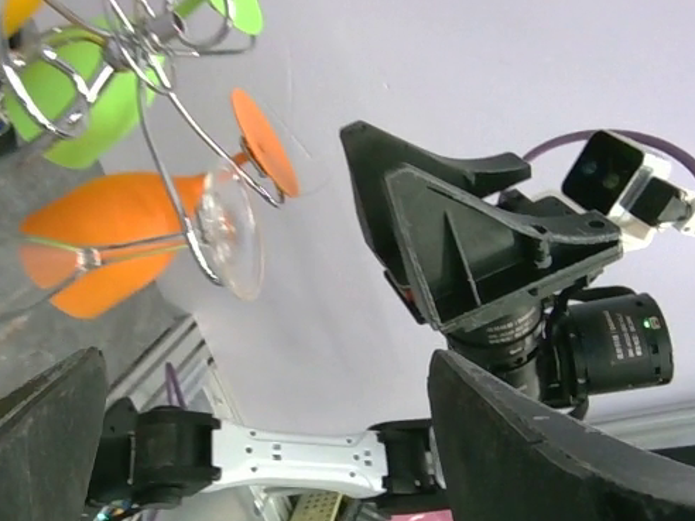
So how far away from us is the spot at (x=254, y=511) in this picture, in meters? 0.879 m.
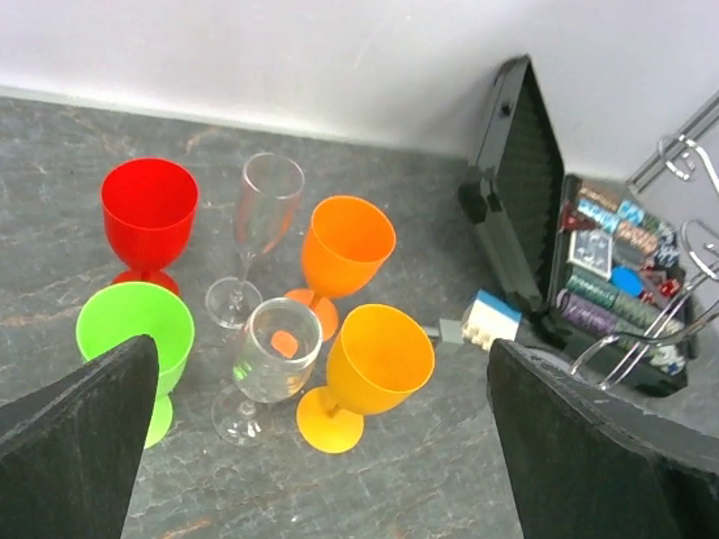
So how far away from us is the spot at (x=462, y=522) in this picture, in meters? 0.583 m.
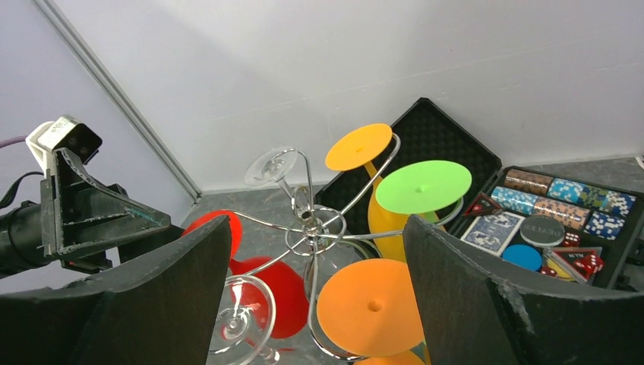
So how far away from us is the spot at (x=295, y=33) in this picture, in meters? 0.668 m.
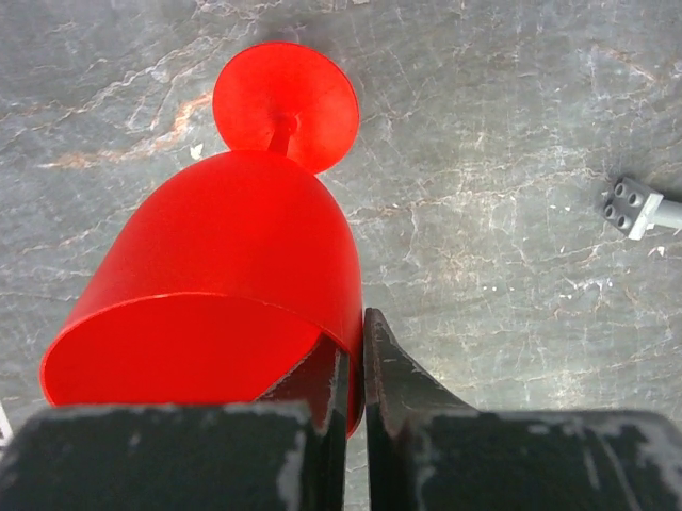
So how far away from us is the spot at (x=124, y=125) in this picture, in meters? 0.289 m.
